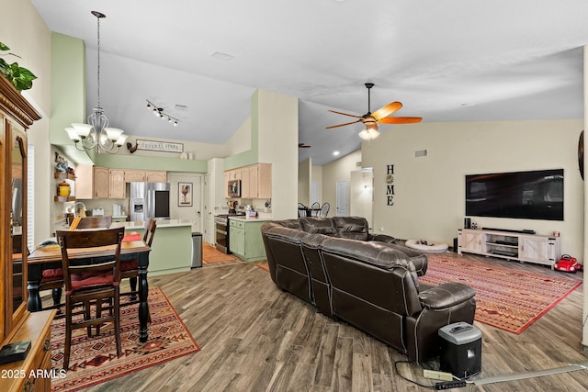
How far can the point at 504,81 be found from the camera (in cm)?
413

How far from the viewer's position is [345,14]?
2924mm

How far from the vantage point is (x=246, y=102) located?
6703mm

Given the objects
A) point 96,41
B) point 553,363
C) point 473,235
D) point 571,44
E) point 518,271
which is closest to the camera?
point 553,363

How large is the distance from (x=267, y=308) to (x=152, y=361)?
56.7 inches

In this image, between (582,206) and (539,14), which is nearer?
(539,14)

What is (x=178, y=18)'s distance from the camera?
3.29 meters

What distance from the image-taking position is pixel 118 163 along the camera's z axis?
22.9ft

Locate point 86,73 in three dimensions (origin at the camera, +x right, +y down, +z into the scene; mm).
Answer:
(-3730, -2200, 5254)

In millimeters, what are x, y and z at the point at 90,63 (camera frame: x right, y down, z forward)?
(-3490, -2269, 5004)

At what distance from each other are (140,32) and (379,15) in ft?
9.79

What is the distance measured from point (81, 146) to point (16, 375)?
150 inches

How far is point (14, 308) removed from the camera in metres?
1.25

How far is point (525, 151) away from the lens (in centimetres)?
611

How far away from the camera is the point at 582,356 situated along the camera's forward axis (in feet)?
8.34

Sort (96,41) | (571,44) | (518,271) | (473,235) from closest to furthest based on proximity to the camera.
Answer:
(571,44) → (96,41) → (518,271) → (473,235)

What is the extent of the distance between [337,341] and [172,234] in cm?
350

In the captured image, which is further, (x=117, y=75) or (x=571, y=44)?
(x=117, y=75)

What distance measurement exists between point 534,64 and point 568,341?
121 inches

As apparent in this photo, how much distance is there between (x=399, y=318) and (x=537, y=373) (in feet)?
3.66

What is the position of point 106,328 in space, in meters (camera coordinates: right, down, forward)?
(-1.93, 1.36, 3.00)

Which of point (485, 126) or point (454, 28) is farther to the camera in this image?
point (485, 126)

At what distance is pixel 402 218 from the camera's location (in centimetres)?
832
